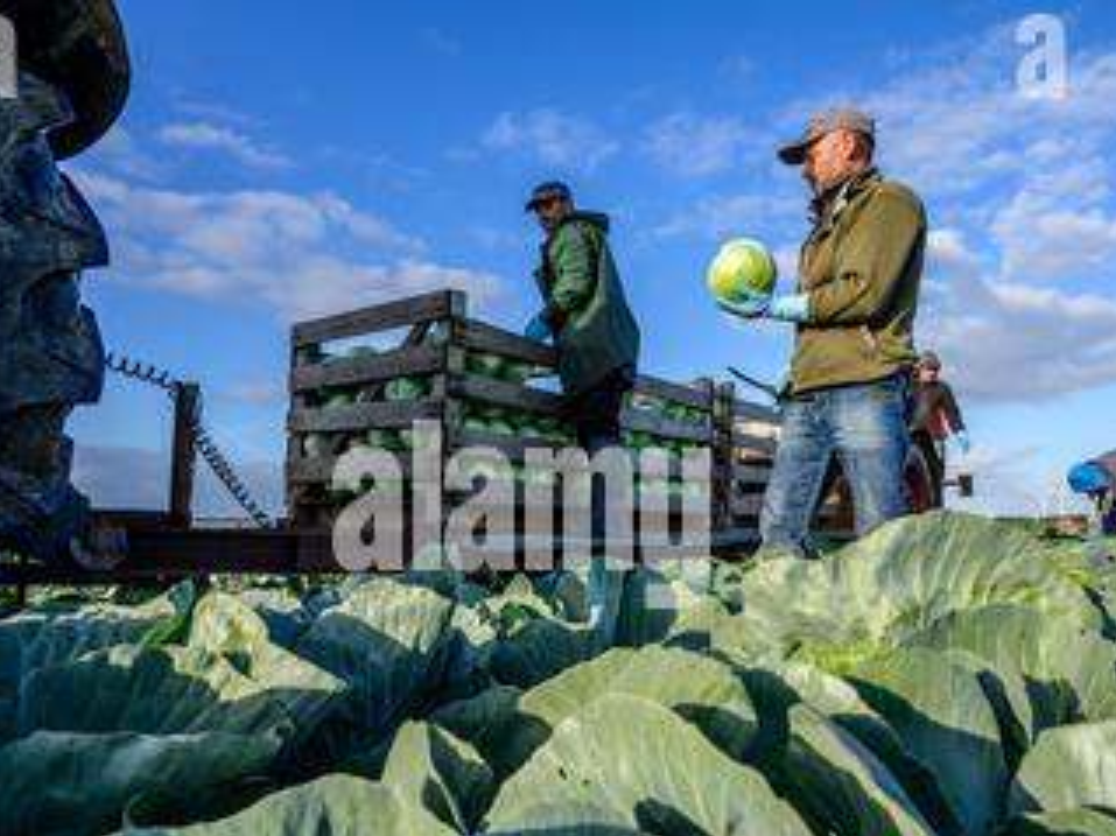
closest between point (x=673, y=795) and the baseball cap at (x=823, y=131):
Point (x=673, y=795).
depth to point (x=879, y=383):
455.8 cm.
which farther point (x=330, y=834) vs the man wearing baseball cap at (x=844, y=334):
The man wearing baseball cap at (x=844, y=334).
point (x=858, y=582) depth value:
240.7 cm.
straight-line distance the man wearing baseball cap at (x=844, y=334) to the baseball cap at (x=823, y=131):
61.7 cm.
